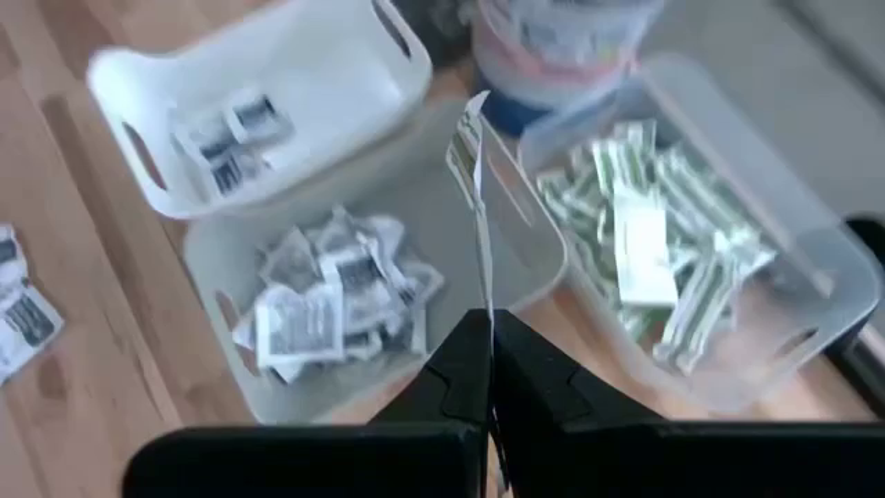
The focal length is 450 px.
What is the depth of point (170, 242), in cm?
33.8
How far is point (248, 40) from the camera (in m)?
0.337
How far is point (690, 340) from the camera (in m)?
0.276
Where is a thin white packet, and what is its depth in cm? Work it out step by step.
Position in the image: (299, 323)
Edges: (256, 326), (342, 323)
Size in the image = sqrt((342 - 256)^2 + (326 - 323)^2) = 86 px
Physical size: about 5.3 cm
Distance from the camera = focal length * physical size / size in the image = 450 * 5.3 / 86 = 27.7 cm
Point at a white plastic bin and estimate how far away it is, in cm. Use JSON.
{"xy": [806, 302], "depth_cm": 29.1}
